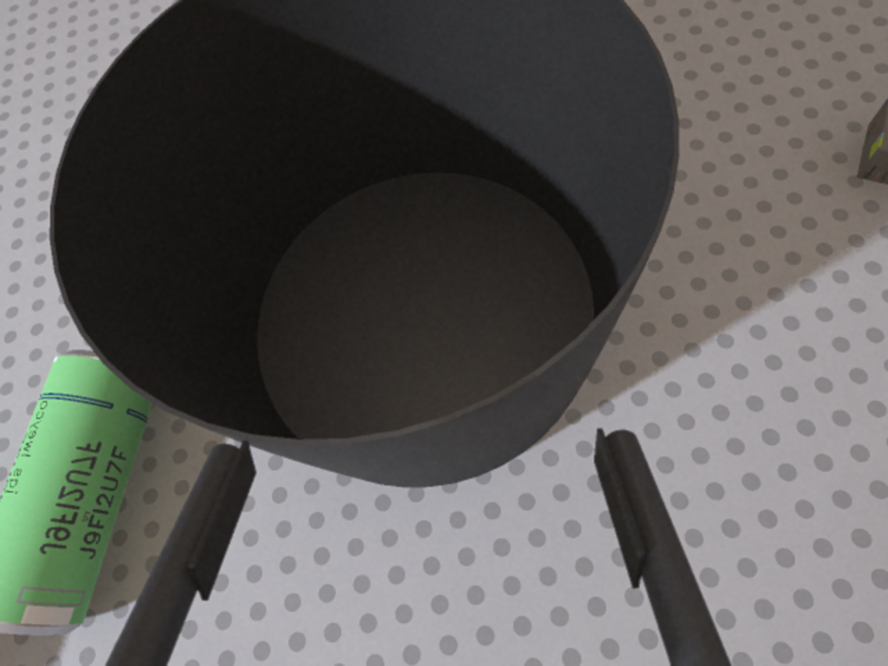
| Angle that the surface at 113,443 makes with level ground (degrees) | 69 |
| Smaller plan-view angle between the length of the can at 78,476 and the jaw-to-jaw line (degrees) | 81 |
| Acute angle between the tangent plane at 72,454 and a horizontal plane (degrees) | 33 |
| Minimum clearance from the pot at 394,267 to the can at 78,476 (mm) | 48 |
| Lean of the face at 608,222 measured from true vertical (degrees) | 5 |
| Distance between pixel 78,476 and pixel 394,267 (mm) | 198 |
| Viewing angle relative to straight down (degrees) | 24 |
